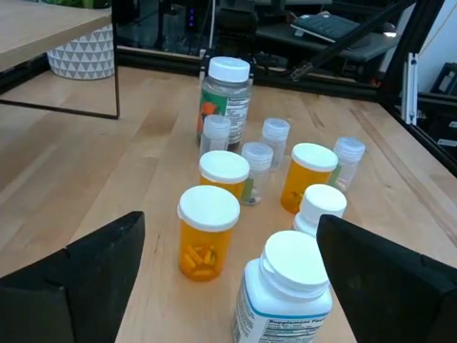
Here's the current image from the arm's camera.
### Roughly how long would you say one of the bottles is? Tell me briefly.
Estimated 0.079 m.

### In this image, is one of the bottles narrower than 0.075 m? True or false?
True.

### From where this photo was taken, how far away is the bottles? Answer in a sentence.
The depth is 0.227 m.

